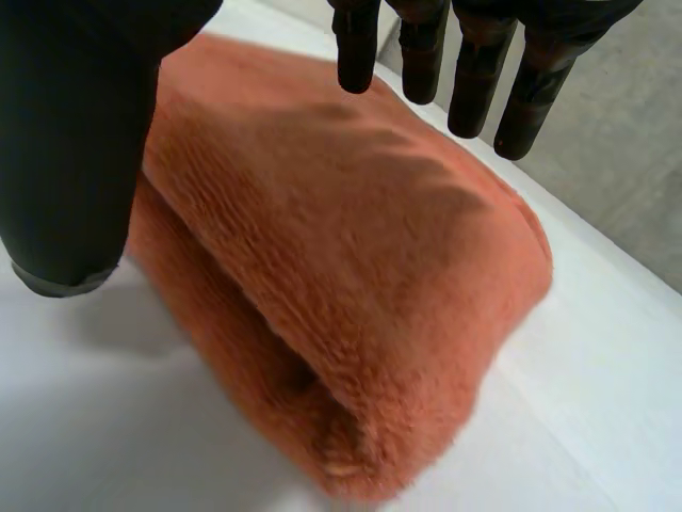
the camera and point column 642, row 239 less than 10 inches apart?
no

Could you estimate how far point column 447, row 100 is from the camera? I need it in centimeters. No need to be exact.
80 centimeters

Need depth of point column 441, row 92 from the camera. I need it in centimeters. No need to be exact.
81 centimeters

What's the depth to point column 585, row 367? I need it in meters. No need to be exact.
0.24 meters

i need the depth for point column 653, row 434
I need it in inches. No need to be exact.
8 inches

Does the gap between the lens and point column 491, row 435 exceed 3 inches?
yes

